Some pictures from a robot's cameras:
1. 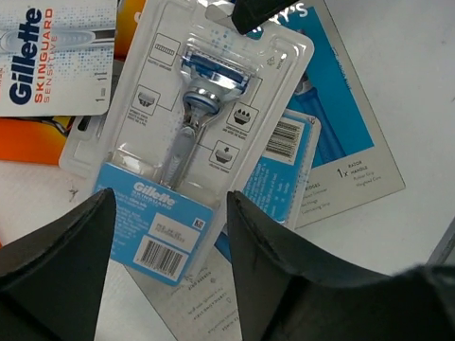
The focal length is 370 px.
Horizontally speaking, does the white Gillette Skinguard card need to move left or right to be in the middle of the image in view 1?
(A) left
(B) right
(B)

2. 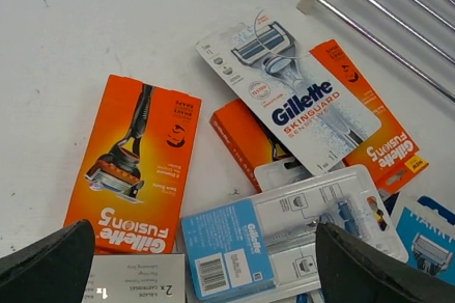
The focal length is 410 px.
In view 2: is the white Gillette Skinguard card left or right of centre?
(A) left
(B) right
(B)

